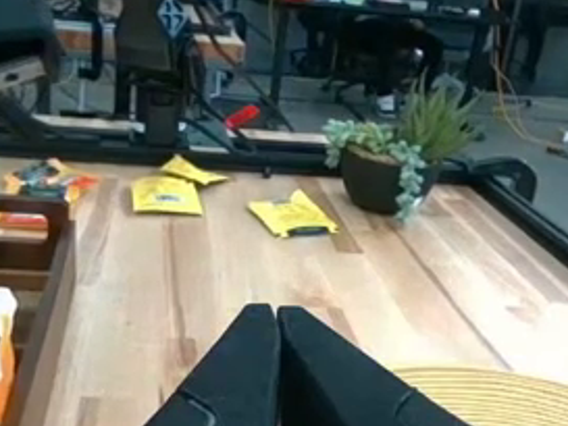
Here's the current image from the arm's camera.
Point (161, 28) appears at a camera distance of 663 millimeters.
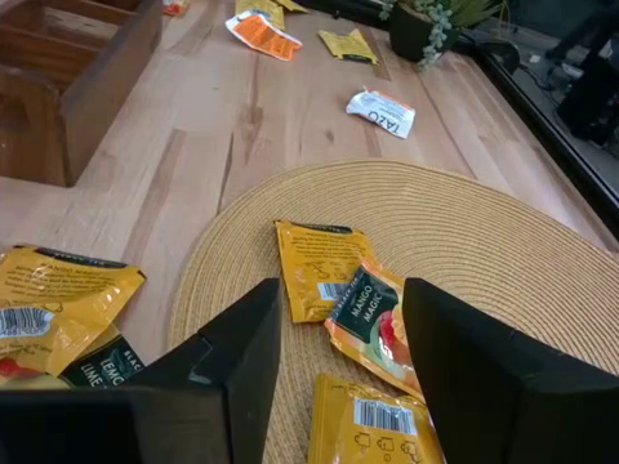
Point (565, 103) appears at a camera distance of 3239 millimeters.
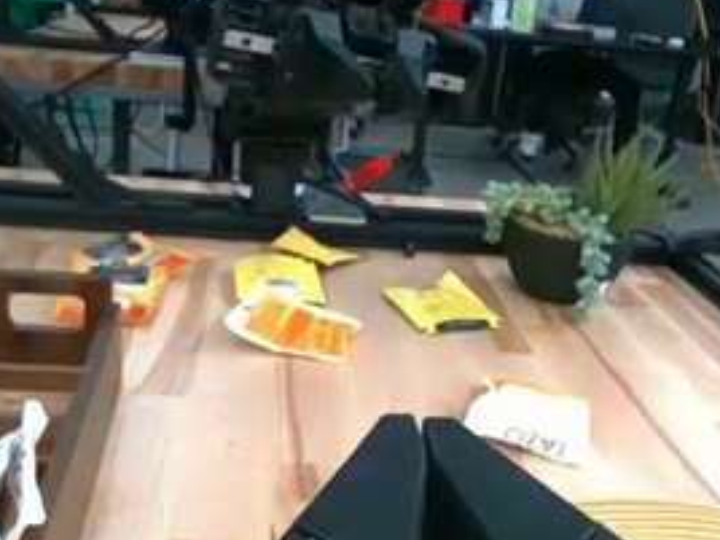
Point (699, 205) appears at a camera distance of 4382 millimeters.
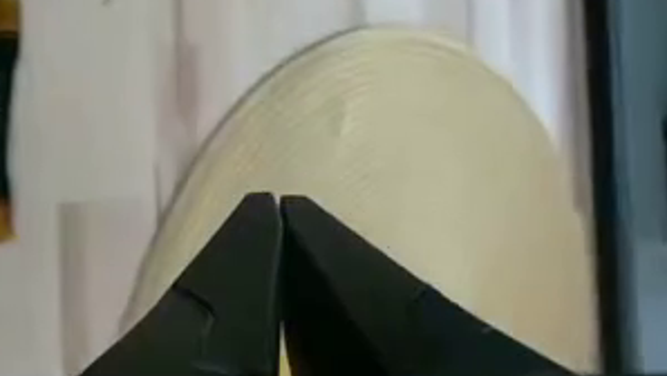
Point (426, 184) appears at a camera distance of 417 millimeters.
